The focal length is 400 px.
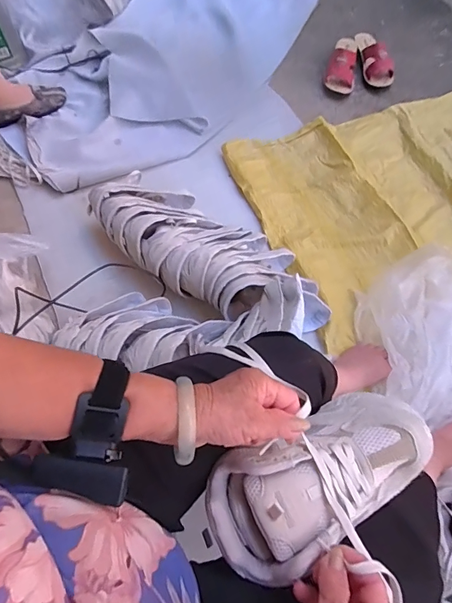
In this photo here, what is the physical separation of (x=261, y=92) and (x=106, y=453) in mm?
1167

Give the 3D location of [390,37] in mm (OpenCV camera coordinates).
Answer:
(528, -845, 1283)

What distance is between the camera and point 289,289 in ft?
2.267

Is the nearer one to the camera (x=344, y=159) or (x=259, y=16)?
(x=344, y=159)

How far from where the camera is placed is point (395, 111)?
1.128m

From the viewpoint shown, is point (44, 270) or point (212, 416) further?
point (44, 270)

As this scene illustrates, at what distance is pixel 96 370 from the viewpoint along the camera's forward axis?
29.4 centimetres

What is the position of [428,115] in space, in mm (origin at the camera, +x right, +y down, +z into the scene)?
(561, -515, 1109)

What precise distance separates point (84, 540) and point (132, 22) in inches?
52.73

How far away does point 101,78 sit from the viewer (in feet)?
3.746

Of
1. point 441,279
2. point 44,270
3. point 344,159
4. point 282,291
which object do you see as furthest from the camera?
point 344,159

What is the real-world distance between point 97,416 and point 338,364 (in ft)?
1.960

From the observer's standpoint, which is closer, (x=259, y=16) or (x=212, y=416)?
(x=212, y=416)

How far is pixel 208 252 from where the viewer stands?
2.524 feet

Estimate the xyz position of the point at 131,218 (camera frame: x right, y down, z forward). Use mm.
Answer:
(-193, -169, 816)

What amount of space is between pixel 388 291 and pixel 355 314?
0.309 feet

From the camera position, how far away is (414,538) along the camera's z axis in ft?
1.281

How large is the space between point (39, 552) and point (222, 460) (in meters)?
0.197

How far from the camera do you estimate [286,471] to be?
1.234 ft

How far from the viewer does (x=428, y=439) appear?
40.0cm

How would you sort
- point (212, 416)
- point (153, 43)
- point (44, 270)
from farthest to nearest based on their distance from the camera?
point (153, 43), point (44, 270), point (212, 416)

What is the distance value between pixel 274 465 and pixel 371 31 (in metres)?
1.472

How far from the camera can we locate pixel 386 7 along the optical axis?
1341mm
